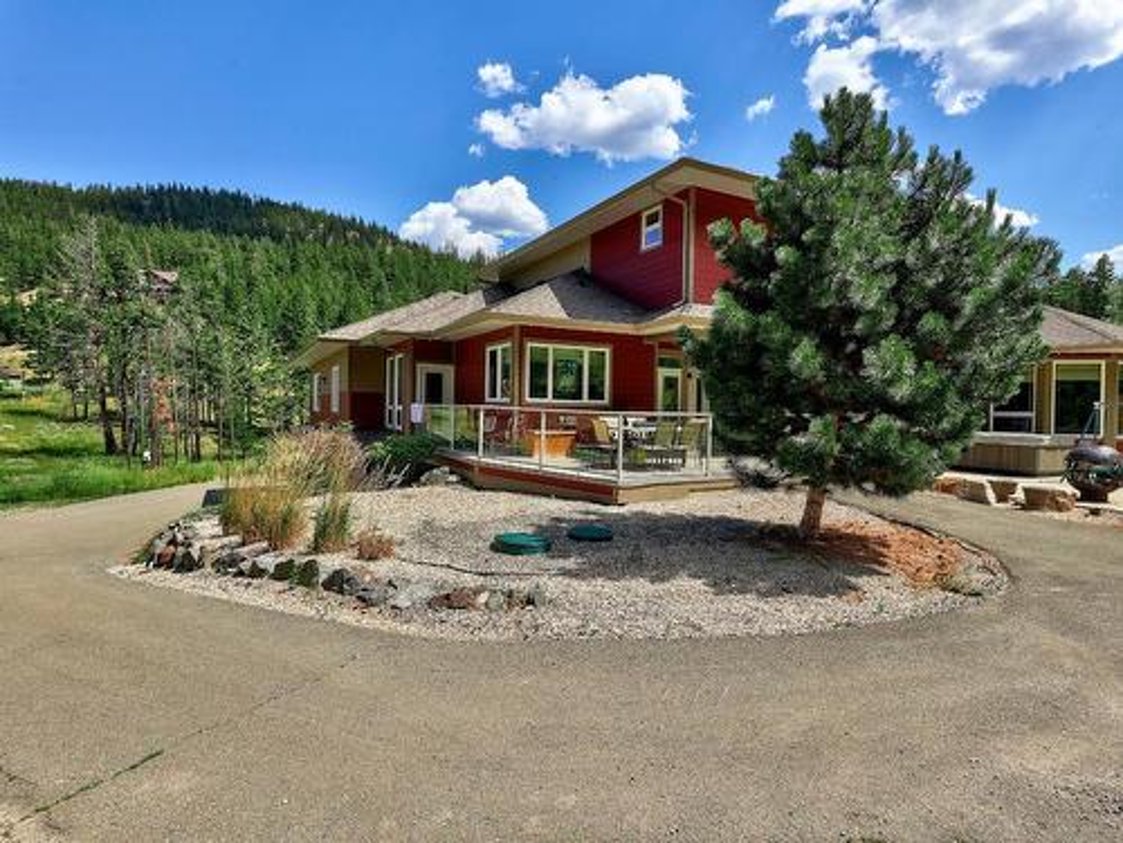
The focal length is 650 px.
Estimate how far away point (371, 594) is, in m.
6.184
